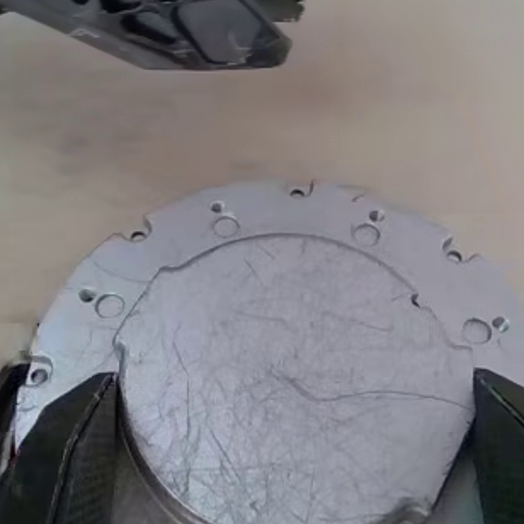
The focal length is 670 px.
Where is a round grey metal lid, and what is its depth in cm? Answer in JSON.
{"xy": [293, 334], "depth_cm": 10.5}
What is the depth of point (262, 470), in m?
0.095
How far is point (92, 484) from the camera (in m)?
0.084
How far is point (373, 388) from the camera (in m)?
0.100
